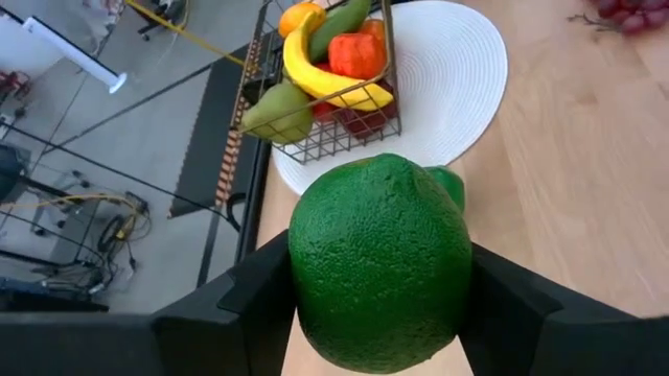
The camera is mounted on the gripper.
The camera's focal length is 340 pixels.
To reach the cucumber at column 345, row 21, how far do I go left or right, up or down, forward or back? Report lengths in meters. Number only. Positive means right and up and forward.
[0.000, 0.117, 0.418]
